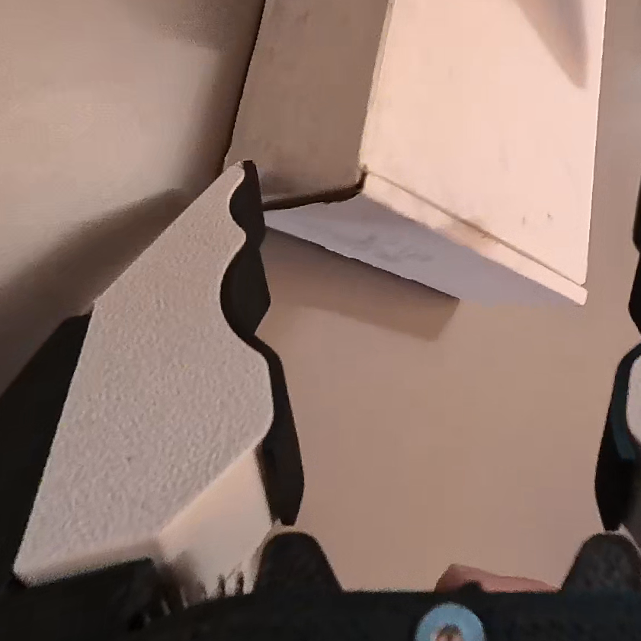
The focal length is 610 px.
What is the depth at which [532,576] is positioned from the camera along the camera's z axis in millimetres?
266

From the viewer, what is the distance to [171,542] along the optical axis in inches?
2.77

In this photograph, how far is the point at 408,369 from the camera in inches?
8.60

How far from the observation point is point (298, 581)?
64mm

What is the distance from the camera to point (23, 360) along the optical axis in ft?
0.49

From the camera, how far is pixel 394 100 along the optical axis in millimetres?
137

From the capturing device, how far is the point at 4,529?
7.4 cm

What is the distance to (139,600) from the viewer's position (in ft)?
0.22

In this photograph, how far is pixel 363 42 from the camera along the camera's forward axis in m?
0.14
